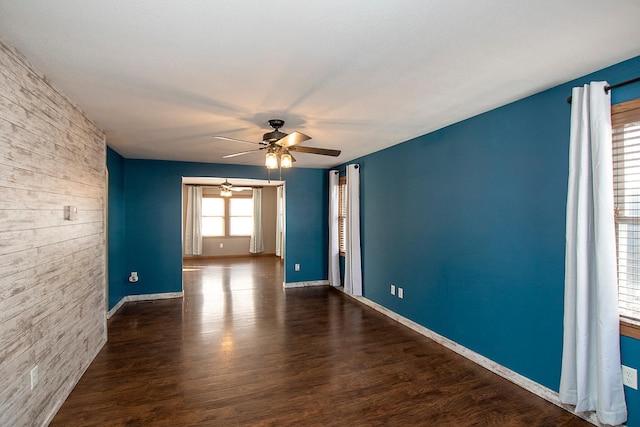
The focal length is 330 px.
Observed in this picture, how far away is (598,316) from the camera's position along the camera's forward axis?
2.13 m

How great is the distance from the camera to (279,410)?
96.3 inches

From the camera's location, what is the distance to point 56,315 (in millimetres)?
2447

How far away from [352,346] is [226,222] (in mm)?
7739

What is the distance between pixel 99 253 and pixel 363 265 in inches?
146

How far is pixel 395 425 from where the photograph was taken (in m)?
2.28

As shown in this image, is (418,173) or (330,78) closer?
(330,78)

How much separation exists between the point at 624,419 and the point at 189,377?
10.7 feet

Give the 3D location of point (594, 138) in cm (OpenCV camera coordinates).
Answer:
(181, -50, 215)

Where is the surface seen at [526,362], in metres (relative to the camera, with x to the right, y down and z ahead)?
(1.75, 1.26, 2.76)

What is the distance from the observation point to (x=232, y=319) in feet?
14.9

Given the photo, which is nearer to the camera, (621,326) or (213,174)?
(621,326)

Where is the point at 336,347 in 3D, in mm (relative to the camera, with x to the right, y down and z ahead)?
(182, 1478, 3594)

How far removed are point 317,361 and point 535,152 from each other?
2.74 metres

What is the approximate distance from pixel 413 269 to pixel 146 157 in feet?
15.2

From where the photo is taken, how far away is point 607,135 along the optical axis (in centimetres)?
211

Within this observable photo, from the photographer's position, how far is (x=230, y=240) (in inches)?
412

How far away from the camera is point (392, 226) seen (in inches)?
185

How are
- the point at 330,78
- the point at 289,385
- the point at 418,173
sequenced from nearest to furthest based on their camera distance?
1. the point at 330,78
2. the point at 289,385
3. the point at 418,173

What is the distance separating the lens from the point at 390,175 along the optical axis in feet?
15.6

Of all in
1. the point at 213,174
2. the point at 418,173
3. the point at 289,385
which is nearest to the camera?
the point at 289,385

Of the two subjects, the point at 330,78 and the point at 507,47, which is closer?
the point at 507,47

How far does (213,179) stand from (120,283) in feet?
7.93
